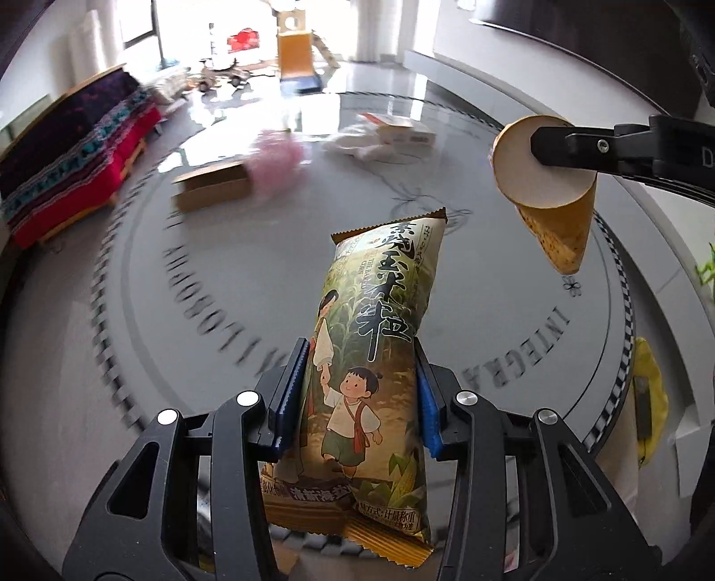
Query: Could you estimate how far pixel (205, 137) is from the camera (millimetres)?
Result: 401 millimeters
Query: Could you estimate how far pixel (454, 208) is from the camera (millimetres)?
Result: 307 millimeters
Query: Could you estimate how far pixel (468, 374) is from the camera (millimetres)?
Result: 196 millimeters
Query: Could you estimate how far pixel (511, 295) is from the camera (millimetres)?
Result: 241 millimeters
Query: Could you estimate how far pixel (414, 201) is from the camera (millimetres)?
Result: 307 millimeters
